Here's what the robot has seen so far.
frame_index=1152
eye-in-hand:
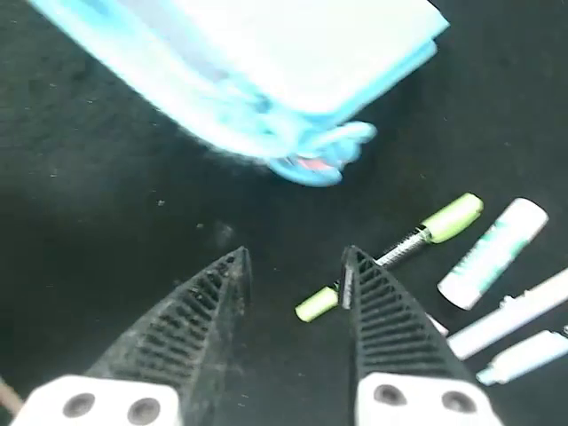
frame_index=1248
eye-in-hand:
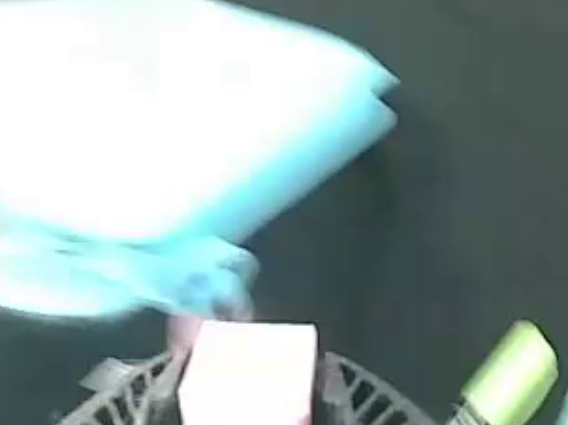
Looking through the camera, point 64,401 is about 306 millimetres away.
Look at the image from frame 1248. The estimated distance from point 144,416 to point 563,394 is 247 millimetres.
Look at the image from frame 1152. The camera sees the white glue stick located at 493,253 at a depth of 276 millimetres.
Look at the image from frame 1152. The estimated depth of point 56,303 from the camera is 241 millimetres.
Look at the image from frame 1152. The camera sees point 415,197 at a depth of 276 millimetres.
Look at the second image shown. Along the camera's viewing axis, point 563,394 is 320 millimetres out.
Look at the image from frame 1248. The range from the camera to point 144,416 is 111 millimetres.
